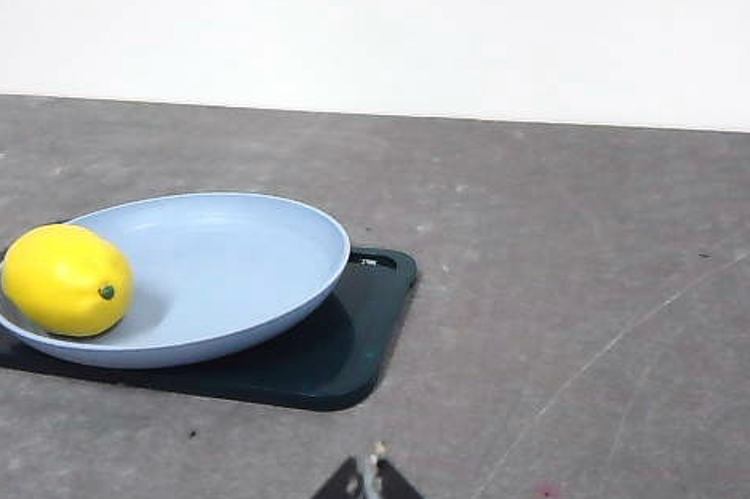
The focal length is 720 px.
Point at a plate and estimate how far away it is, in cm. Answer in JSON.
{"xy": [234, 267], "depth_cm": 45.1}
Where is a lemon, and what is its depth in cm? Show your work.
Position in the image: (67, 279)
Edges: (14, 243), (121, 315)
Size in pixels = √((121 − 14)² + (315 − 243)²) = 129 px
Physical size ≈ 6.4 cm
Depth = focal length × physical size ÷ size in pixels = 720 × 6.4 ÷ 129 = 35.7 cm
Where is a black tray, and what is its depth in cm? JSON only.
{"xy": [319, 367], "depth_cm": 36.6}
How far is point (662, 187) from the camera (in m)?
0.579
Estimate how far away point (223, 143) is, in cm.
69.2
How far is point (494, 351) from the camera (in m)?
0.387
